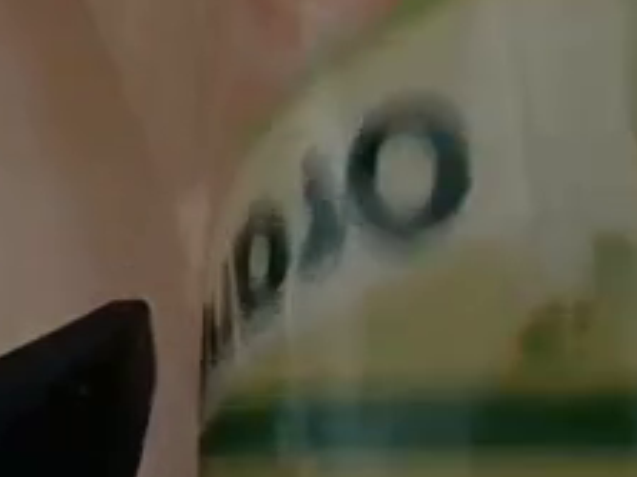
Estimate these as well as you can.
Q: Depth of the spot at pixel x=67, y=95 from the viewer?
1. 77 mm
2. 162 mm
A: 2.
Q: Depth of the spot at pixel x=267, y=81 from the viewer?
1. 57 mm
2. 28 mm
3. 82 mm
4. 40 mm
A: 3.
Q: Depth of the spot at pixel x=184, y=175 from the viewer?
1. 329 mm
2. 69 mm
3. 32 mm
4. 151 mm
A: 4.
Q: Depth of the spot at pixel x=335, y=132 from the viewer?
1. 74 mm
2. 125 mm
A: 1.
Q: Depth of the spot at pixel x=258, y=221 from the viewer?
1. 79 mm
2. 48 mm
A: 1.
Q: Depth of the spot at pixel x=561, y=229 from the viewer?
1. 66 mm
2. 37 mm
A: 1.
